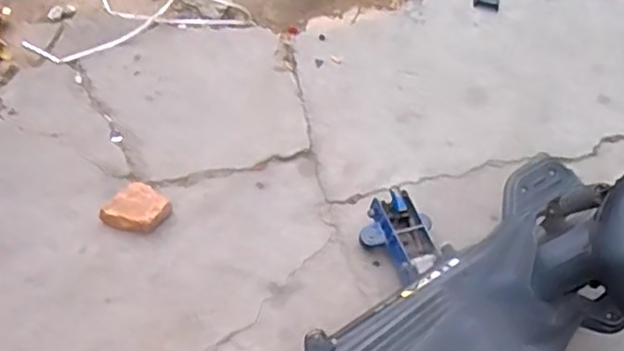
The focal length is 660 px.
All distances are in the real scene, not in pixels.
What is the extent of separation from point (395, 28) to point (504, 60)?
34.6cm

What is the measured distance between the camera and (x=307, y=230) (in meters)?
1.601

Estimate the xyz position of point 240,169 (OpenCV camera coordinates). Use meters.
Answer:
(-0.182, -0.015, 1.673)

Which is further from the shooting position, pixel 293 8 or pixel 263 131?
pixel 293 8

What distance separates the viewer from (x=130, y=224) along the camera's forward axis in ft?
5.021

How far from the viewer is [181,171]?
1.654m

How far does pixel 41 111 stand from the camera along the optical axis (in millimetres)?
1784

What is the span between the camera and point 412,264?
147.0 cm

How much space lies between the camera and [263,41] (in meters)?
1.994

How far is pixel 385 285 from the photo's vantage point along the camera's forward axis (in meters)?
1.524

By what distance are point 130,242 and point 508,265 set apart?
86.2cm

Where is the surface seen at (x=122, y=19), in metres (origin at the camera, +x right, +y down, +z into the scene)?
(-0.583, -0.479, 2.033)

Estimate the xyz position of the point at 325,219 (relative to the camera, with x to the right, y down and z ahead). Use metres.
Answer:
(0.034, 0.107, 1.624)

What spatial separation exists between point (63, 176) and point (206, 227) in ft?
1.253

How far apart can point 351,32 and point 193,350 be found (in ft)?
3.566

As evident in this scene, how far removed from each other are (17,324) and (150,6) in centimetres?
108.3

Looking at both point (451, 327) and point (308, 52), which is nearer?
point (451, 327)

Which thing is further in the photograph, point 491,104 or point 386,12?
point 386,12

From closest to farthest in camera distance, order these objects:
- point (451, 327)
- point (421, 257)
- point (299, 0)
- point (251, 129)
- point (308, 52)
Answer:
1. point (451, 327)
2. point (421, 257)
3. point (251, 129)
4. point (308, 52)
5. point (299, 0)

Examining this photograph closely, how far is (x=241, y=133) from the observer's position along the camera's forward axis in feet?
5.700

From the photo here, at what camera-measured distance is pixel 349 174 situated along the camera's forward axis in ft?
5.576

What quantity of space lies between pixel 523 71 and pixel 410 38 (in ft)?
1.170

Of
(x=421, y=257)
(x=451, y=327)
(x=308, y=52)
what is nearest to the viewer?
(x=451, y=327)
